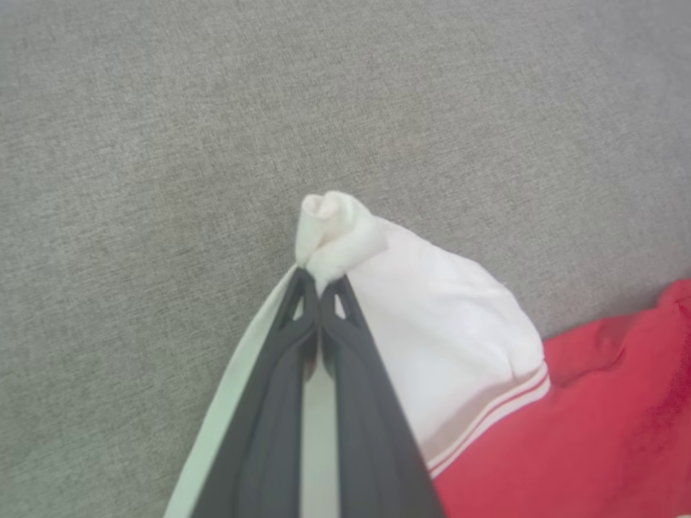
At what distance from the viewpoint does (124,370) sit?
0.136 meters

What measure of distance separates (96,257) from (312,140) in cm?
10.8

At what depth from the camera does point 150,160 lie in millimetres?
151

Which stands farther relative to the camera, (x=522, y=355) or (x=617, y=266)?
(x=617, y=266)

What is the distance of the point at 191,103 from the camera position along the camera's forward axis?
0.161 meters

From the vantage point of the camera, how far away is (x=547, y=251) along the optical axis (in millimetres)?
195

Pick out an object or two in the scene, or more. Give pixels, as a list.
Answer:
- sleeve (449, 324)

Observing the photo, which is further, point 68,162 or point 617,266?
point 617,266

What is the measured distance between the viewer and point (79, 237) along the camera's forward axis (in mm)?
139

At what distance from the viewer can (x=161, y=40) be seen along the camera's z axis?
0.542ft

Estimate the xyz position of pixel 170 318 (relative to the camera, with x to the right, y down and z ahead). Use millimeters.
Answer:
(-72, 24, 143)

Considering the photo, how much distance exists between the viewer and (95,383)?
133 millimetres

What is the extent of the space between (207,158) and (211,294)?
6.2cm

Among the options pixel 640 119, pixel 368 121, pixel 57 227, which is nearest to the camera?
pixel 57 227

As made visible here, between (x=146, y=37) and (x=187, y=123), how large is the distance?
0.174ft

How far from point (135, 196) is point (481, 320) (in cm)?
15.9

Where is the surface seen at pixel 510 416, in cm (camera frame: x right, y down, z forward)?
(7.5, 7.2, 16.4)

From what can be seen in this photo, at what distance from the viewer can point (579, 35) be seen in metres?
0.238
